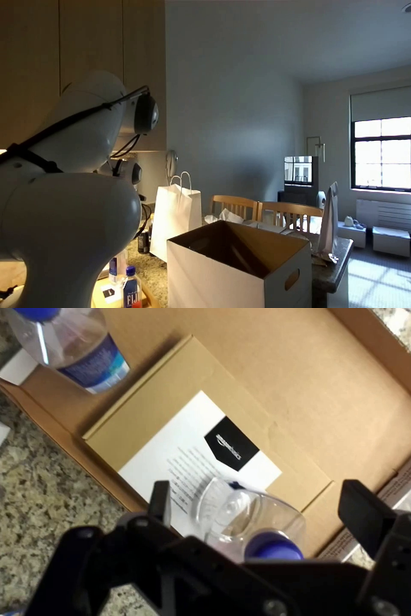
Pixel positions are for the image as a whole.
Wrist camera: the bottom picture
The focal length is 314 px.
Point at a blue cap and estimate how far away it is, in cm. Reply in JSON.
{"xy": [272, 547], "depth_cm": 16.8}
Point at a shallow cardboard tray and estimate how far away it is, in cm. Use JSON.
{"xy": [307, 372], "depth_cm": 37.0}
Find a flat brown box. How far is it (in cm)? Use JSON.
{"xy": [162, 405], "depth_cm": 33.6}
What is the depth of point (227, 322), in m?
0.36
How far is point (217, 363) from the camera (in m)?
0.34
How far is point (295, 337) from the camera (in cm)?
36.8
